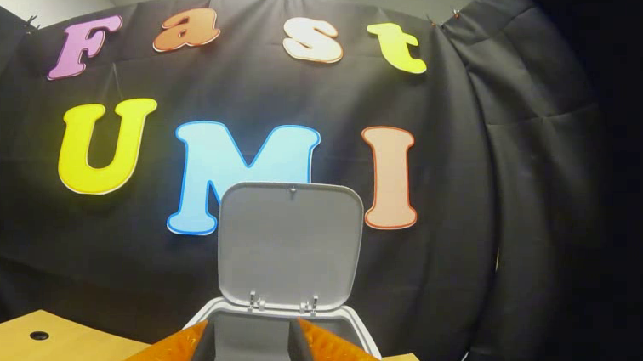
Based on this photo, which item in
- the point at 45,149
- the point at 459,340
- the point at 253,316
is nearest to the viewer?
the point at 253,316

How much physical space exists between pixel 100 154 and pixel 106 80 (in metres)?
0.259

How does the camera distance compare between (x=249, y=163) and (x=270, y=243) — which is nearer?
(x=270, y=243)

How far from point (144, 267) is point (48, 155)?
458 millimetres

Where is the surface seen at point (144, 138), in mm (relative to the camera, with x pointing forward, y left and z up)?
(551, 422, 131)

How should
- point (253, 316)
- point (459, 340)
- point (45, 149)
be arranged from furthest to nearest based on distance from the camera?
point (459, 340) → point (45, 149) → point (253, 316)

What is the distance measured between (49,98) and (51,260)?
22.07 inches

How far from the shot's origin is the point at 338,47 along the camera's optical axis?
72.8cm

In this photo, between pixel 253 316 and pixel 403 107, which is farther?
pixel 403 107

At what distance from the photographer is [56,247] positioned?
0.423 m

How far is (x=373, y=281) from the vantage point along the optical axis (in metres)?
0.639

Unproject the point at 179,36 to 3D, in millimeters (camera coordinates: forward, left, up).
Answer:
(623, 384, 510)

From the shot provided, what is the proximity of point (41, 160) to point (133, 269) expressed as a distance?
1.510ft

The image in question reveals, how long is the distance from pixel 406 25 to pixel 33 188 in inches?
53.20

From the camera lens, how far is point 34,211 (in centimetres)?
41.2

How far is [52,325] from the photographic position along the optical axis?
1.060 feet

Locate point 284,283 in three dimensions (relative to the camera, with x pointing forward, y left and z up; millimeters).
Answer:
(350, 47, -162)

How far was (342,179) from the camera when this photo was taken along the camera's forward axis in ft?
2.143

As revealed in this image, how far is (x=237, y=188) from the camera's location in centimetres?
34.1

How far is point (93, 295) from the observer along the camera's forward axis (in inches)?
17.30

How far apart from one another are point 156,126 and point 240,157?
237mm

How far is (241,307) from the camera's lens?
331 millimetres
